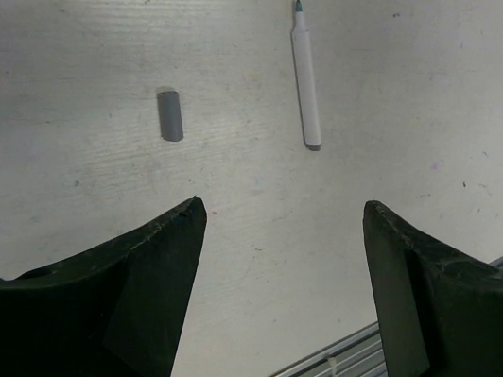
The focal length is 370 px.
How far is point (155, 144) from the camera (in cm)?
24.0
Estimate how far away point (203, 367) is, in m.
0.327
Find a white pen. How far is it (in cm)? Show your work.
Pixel: (301, 43)
Endpoints: (296, 1), (314, 150)
Size in the image = sqrt((314 - 296)^2 + (150 - 1)^2) = 150 px
True size: about 11.4 cm
Distance from the camera = focal length * true size / size in the image = 370 * 11.4 / 150 = 28.1 cm
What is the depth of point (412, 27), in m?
0.320
